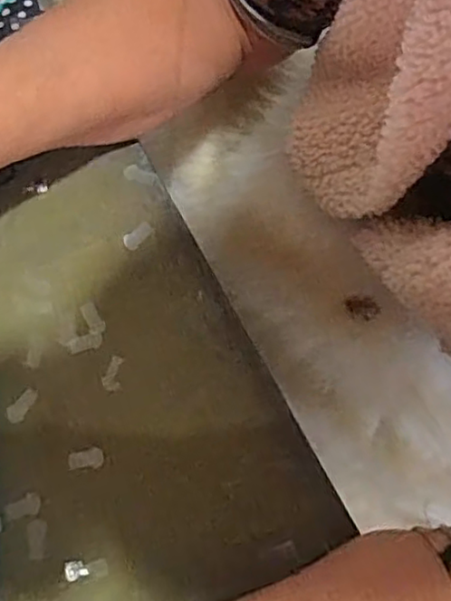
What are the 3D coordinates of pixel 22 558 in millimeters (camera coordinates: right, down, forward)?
(-99, 119, 328)

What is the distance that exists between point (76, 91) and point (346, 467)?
1.003 ft

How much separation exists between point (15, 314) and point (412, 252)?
0.203 m

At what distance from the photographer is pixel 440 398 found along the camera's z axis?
1.362 ft

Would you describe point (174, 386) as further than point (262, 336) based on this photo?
No

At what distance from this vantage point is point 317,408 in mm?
448

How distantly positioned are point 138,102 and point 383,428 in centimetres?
25.5

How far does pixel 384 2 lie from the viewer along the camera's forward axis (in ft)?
0.856

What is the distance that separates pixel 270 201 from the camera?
41.1 centimetres

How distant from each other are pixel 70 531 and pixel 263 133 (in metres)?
0.253

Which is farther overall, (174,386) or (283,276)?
(283,276)

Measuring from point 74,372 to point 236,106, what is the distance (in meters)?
0.208

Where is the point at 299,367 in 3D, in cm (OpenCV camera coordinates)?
(4.6, 3.9, 44.0)

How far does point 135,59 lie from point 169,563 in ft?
0.807

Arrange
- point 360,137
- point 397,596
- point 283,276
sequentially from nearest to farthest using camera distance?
point 397,596 < point 360,137 < point 283,276

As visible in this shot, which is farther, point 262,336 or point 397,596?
point 262,336

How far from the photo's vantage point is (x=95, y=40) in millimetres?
298

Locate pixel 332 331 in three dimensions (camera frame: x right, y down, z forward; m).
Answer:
(0.065, 0.015, 0.418)

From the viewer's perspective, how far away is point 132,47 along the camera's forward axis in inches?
11.95

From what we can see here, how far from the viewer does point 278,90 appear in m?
0.416

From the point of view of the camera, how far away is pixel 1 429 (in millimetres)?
332

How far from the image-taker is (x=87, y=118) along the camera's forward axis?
0.304m

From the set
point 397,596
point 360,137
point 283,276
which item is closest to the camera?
point 397,596
